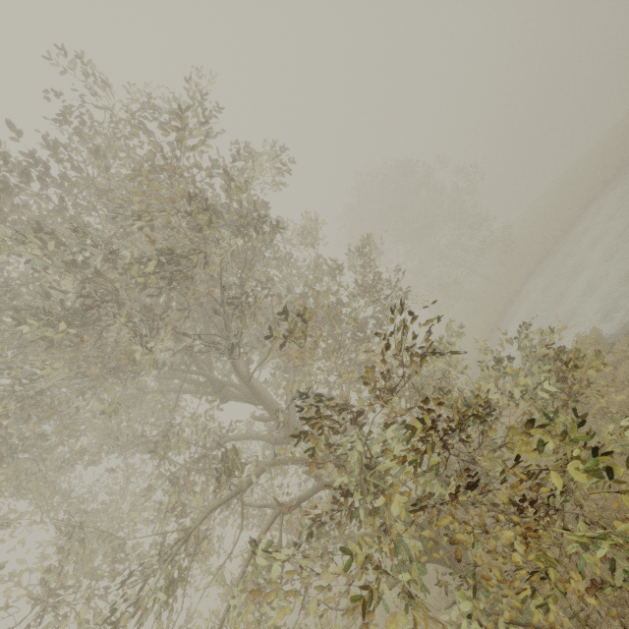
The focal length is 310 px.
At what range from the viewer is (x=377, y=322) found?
8242 mm

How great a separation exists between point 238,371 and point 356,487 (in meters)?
3.36

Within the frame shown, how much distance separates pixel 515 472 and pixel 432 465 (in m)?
0.75

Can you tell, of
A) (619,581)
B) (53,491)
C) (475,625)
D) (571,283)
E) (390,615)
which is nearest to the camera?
(390,615)

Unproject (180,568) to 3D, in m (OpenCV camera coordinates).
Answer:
(-2.28, 4.31, 5.34)

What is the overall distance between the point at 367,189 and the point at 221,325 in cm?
2864

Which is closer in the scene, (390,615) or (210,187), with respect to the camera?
(390,615)

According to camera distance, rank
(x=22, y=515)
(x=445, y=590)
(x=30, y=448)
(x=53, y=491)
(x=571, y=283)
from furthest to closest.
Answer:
(x=571, y=283)
(x=30, y=448)
(x=53, y=491)
(x=22, y=515)
(x=445, y=590)

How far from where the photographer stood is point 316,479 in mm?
6273

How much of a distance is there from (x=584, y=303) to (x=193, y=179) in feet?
59.1

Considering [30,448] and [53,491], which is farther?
[30,448]

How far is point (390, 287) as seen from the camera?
33.3 ft

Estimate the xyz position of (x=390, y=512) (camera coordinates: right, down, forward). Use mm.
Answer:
(892, 2318, 3682)

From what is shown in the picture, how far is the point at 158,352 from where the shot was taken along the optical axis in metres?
4.41

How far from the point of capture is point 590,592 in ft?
11.4

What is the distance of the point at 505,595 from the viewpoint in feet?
9.40

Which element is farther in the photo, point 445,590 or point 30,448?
point 30,448

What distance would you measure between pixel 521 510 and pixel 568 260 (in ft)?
74.0

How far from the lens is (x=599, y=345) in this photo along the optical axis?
37.8 feet

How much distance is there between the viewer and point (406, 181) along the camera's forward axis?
2947cm
